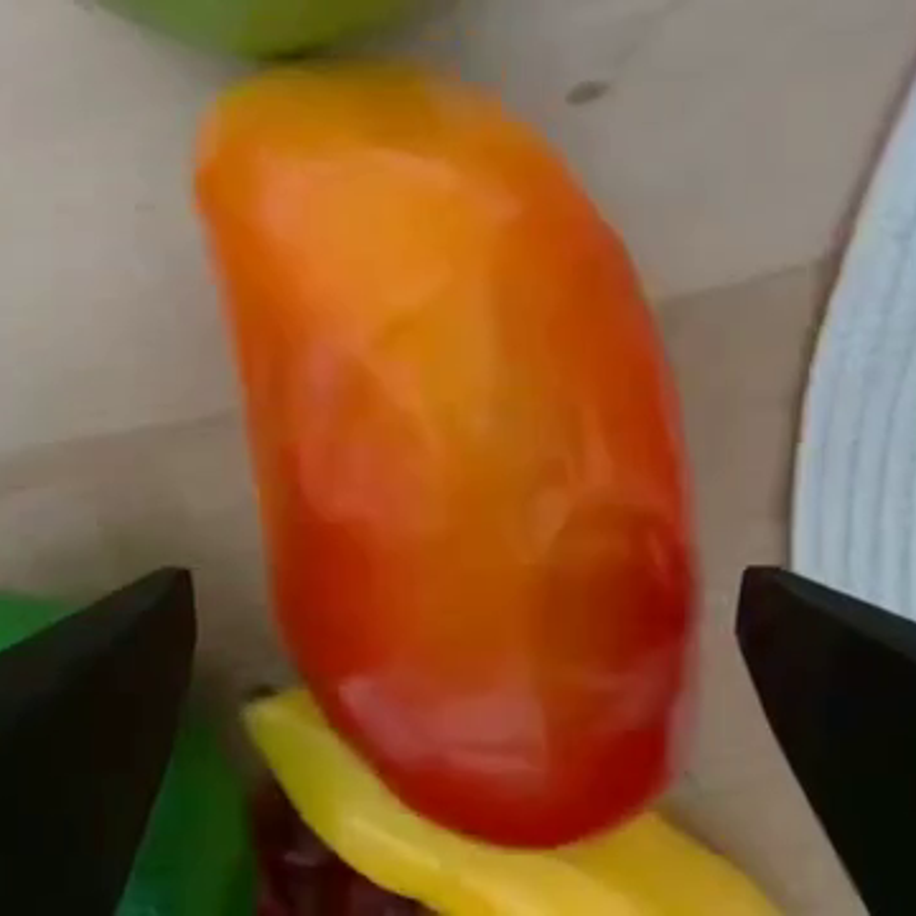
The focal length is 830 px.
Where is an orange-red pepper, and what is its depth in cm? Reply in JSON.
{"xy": [454, 459], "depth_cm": 9.4}
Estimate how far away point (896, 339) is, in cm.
14.3
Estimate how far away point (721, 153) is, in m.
0.137
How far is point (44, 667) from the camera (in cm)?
7.6
